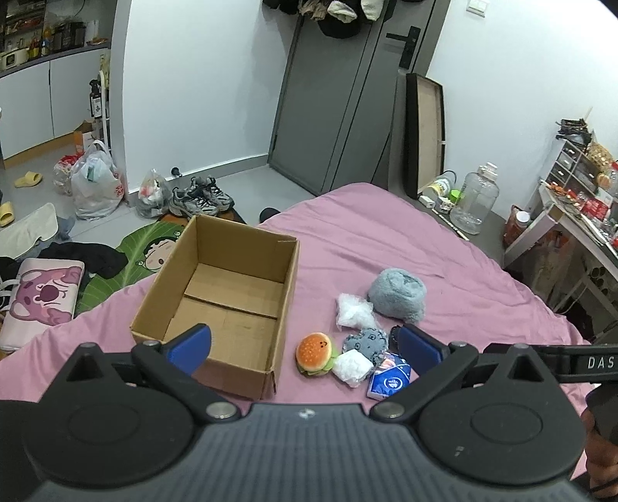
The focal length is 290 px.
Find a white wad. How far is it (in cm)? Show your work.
Position in the image: (352, 367)
Edge pixels: (339, 380), (364, 355)
Size in the image = sqrt((364 - 339)**2 + (380 - 355)**2) = 35 px
Physical size ~ 4.4 cm
Distance from the camera = focal length * physical size / size in the image = 290 * 4.4 / 35 = 36.5 cm
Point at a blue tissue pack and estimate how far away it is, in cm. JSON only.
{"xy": [388, 380], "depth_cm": 33.4}
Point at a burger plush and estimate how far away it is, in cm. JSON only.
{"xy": [314, 352], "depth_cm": 34.3}
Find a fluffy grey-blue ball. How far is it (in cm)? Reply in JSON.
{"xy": [398, 295], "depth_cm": 40.5}
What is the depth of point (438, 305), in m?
0.476
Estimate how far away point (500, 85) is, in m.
0.759
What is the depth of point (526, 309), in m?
0.496
